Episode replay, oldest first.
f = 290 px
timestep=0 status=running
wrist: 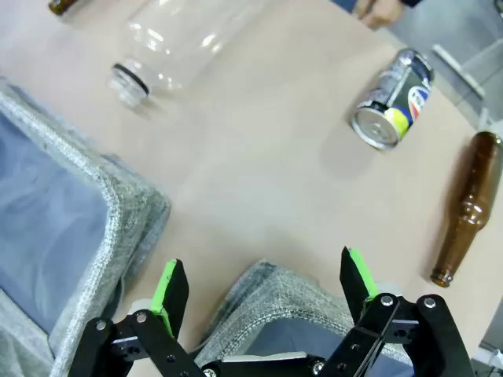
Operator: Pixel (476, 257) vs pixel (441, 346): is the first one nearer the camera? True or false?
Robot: False
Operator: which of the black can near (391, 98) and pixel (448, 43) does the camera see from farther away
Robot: Pixel (448, 43)
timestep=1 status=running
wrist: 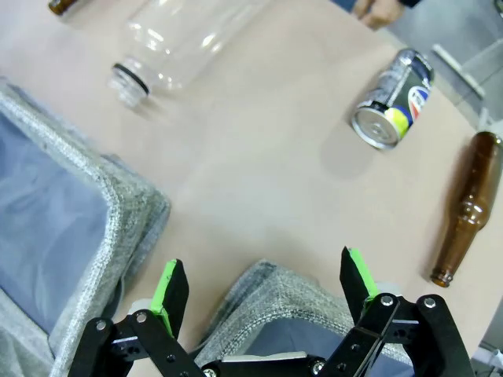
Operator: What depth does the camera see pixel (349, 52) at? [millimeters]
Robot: 275 millimeters
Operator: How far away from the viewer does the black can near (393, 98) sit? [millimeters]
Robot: 240 millimeters
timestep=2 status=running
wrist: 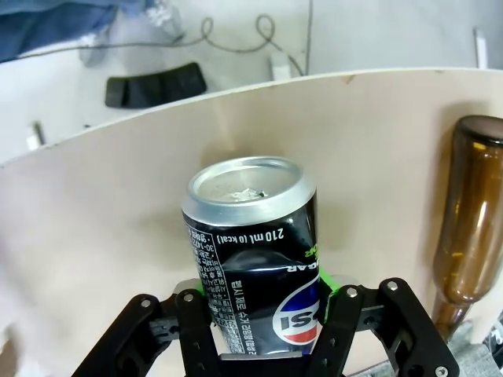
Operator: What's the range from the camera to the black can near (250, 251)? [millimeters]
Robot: 91 millimeters
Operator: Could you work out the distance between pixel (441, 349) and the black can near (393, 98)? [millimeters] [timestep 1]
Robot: 236 millimeters
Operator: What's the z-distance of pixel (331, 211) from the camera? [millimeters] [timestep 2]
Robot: 132 millimeters
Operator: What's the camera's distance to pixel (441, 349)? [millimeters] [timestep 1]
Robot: 66 millimeters
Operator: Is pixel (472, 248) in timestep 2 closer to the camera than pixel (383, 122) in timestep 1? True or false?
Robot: True
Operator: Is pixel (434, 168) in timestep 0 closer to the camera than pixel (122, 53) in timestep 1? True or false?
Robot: False
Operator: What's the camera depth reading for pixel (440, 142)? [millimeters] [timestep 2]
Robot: 123 millimeters
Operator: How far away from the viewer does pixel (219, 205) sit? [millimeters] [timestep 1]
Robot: 233 millimeters
